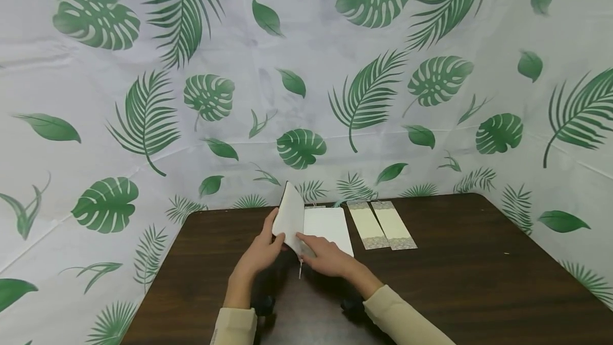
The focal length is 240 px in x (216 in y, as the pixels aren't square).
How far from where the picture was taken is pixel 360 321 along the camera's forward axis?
498mm

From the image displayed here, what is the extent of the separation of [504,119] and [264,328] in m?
0.881

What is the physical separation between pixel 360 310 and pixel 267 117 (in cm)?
55.8

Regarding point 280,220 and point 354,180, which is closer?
point 280,220

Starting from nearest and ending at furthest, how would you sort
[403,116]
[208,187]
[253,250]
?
1. [253,250]
2. [403,116]
3. [208,187]

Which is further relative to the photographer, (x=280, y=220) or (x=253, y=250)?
(x=280, y=220)

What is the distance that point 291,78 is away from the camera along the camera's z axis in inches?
24.47

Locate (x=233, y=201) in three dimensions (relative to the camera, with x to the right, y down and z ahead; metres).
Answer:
(-0.249, 0.110, 0.831)

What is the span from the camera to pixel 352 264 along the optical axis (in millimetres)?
508

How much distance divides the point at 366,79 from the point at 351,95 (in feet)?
0.182

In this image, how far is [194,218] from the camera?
0.804 meters

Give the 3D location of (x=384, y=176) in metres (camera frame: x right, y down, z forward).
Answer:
(0.258, 0.014, 0.813)

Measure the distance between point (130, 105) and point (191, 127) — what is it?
0.515 feet

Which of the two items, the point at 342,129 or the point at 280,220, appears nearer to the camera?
the point at 280,220

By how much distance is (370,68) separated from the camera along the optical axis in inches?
24.14

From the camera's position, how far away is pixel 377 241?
2.265ft

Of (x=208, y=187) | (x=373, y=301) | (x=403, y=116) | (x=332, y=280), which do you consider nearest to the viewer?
(x=373, y=301)

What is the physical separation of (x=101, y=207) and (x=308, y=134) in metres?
0.530

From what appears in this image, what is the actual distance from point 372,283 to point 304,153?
1.405 feet

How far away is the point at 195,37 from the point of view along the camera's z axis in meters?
0.567

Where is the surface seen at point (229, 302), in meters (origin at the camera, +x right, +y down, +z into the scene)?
(-0.138, 0.260, 0.434)

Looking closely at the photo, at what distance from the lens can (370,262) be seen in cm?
61.4

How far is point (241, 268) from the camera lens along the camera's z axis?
18.79 inches
